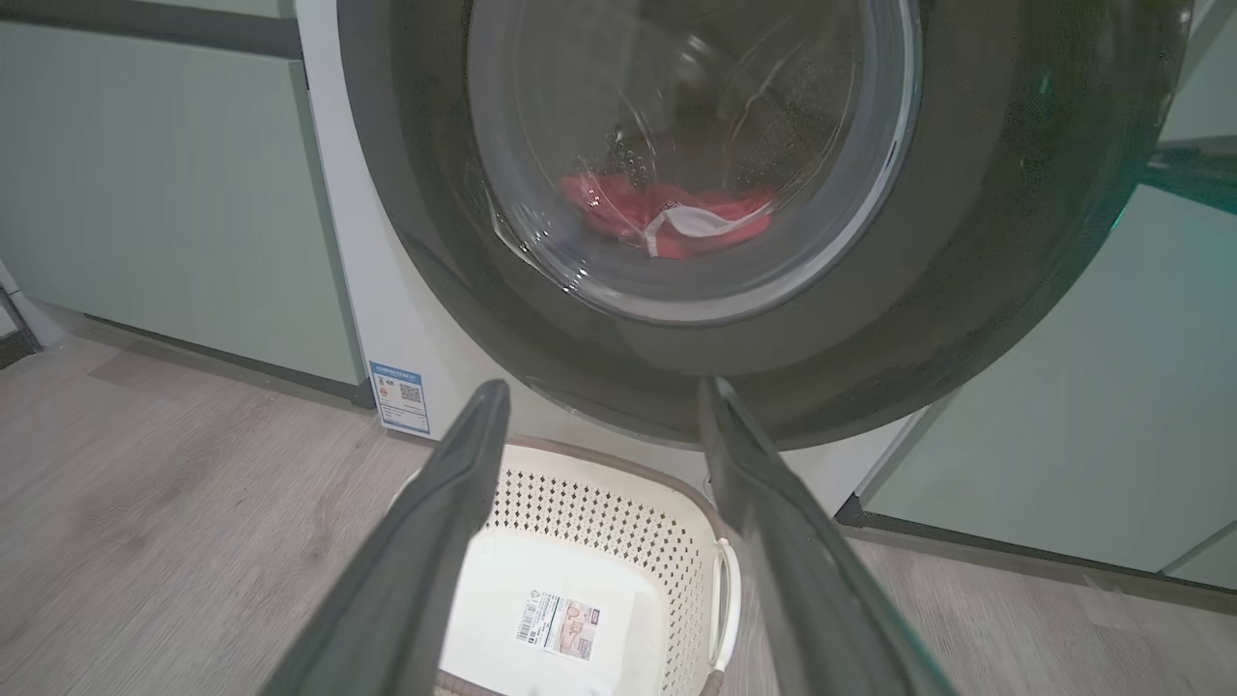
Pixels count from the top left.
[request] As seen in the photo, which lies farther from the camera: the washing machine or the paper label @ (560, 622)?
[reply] The paper label.
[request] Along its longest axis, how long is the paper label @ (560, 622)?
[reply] 0.084 meters.
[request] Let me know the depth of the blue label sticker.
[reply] 0.611 meters.
